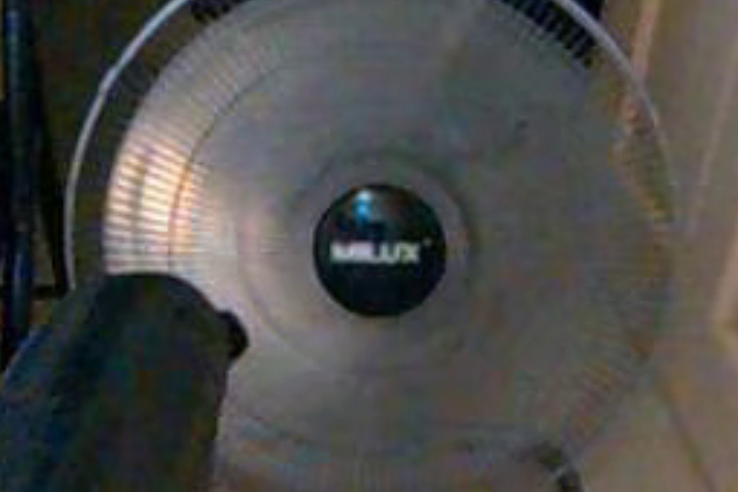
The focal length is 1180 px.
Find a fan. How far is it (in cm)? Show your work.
Position in the image: (374, 137)
Edges: (75, 155), (665, 302)
Size in pixels = sqrt((665 - 75)^2 + (302 - 155)^2) = 608 px
True size: about 43.5 cm
Depth = focal length * true size / size in pixels = 1180 * 43.5 / 608 = 84.4 cm
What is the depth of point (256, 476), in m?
0.842
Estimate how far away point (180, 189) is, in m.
0.819
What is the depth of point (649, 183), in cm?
84.2
